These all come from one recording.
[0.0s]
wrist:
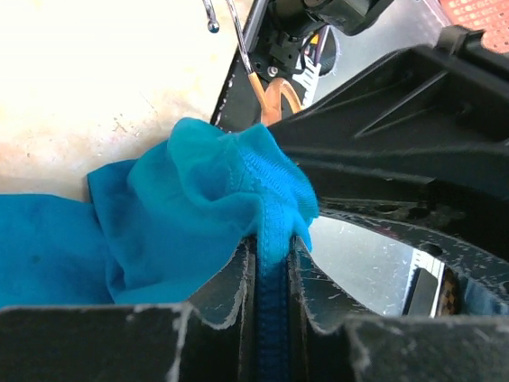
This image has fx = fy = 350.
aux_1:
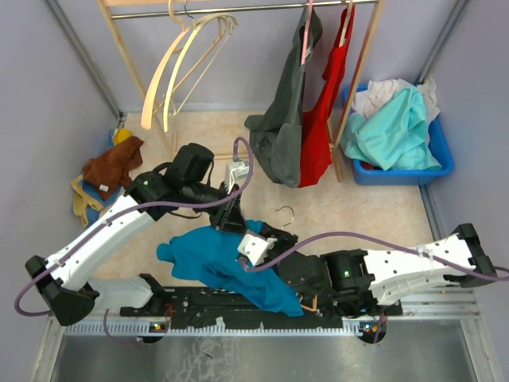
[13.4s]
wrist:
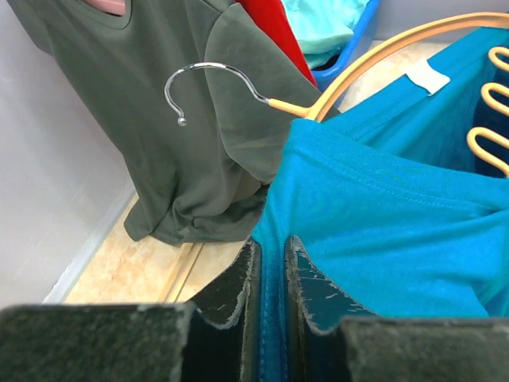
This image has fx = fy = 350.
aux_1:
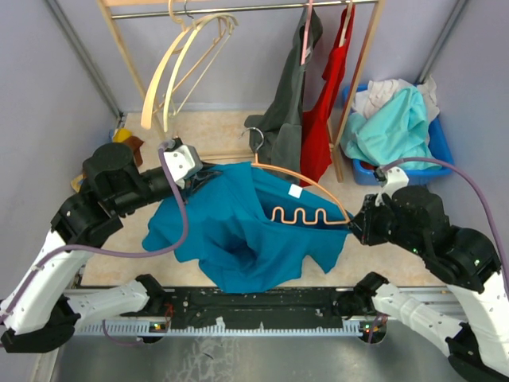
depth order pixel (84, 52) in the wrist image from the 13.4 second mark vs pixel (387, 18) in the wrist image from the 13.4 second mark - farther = Pixel (387, 18) in the wrist image from the 13.4 second mark
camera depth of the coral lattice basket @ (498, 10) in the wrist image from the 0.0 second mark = 26.3 inches
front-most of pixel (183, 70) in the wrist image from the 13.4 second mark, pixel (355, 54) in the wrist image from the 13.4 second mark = Pixel (183, 70) in the wrist image from the 13.4 second mark
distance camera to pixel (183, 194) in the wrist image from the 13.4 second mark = 28.0 inches
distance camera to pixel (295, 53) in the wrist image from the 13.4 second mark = 14.1 inches
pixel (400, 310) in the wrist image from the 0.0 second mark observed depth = 25.1 inches
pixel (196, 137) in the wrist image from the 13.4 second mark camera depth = 20.8 inches
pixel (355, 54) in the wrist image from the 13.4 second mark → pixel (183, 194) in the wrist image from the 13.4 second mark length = 16.9 inches
